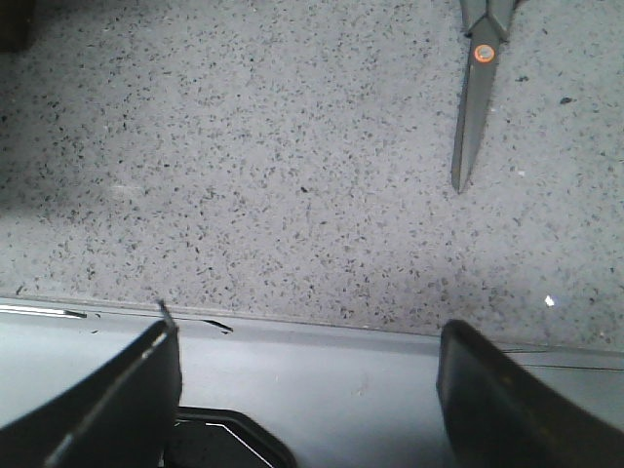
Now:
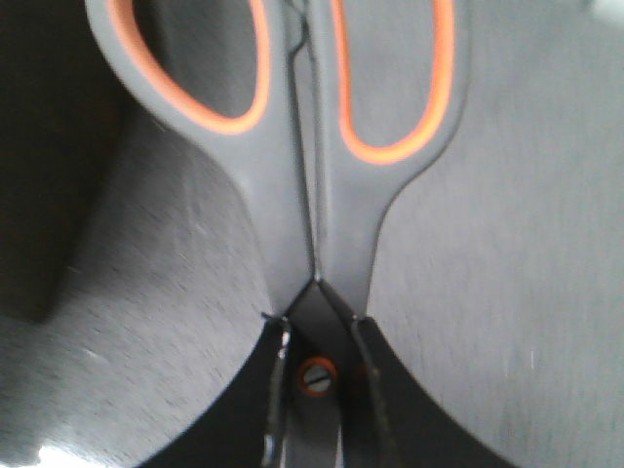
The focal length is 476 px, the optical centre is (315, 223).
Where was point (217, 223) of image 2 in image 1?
out of view
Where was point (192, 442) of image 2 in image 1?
on the gripper
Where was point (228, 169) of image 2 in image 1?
moved
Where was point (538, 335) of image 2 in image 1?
out of view
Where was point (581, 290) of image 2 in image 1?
out of view
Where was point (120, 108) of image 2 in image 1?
out of view
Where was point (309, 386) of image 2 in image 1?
moved
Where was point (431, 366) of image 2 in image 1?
[530, 17]
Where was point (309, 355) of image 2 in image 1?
moved
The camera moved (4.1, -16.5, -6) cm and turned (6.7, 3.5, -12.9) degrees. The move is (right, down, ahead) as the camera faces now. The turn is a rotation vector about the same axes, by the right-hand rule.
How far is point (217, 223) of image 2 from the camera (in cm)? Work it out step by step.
Same point in image 1: out of view, so can't triangulate
Depth ≈ 37.5 cm
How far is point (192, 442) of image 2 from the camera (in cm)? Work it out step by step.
Same point in image 1: it moves with the camera, so can't triangulate
Depth ≈ 6.7 cm
